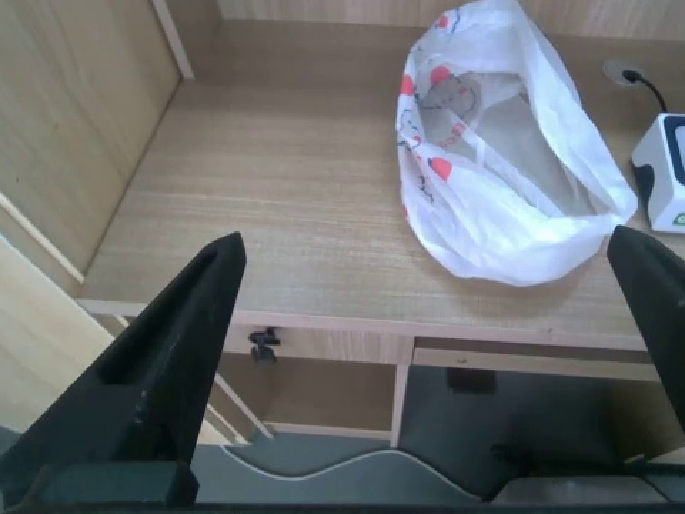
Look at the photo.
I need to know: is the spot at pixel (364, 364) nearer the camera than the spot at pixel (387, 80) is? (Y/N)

N

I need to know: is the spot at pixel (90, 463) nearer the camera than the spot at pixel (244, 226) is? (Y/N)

Y

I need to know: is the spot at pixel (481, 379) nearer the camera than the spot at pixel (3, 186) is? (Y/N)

N

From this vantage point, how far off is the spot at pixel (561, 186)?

19.0 inches

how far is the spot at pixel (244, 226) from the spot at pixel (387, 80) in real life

11.2 inches

